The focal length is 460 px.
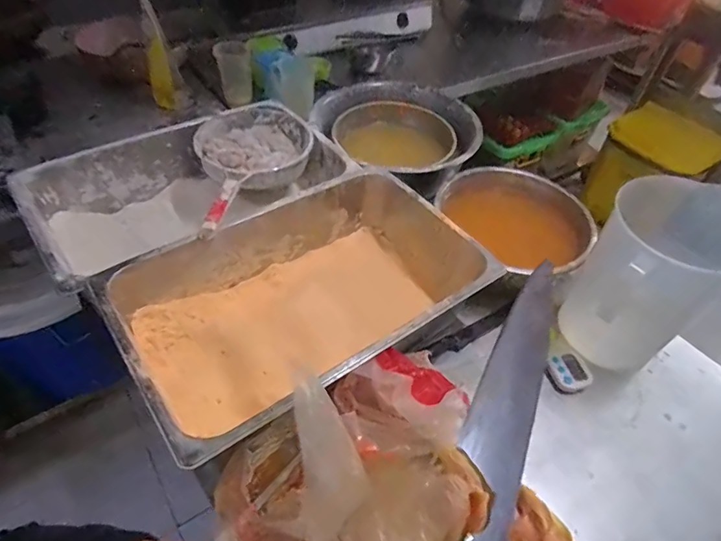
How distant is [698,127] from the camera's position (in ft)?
5.568

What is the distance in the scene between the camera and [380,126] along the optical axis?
3.772ft

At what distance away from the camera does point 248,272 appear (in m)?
0.801

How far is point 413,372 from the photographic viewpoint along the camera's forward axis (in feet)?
2.016

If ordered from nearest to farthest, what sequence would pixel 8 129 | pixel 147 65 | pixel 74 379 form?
pixel 8 129 < pixel 147 65 < pixel 74 379

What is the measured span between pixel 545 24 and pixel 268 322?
1.503 metres

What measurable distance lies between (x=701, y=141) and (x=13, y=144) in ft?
6.970

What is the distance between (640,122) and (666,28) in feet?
1.234

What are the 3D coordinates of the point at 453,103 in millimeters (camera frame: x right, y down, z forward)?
(214, -384, 1066)

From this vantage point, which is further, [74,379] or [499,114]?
[499,114]

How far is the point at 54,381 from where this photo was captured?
1.208 meters

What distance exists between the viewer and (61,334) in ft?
3.555

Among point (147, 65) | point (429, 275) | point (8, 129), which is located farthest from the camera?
point (147, 65)

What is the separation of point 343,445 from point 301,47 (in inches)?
46.53

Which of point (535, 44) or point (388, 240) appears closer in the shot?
point (388, 240)

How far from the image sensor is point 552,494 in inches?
25.25

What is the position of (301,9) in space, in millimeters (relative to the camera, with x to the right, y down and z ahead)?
(-184, -818, 1452)

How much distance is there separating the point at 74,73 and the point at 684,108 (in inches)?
89.57

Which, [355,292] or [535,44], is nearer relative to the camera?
[355,292]

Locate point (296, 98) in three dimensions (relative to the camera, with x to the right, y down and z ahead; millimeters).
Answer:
(-154, -415, 1120)

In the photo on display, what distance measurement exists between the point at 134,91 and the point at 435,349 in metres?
0.961

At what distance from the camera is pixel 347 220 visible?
893 millimetres

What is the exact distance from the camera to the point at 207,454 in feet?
1.617
